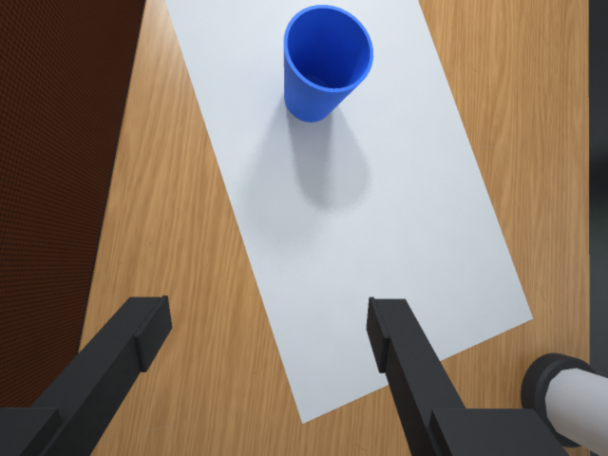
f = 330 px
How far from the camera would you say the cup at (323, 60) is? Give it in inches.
12.7 inches
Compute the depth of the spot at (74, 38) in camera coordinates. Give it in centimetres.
80.1 centimetres
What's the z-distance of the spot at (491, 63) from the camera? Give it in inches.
15.6 inches
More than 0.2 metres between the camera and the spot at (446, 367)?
yes
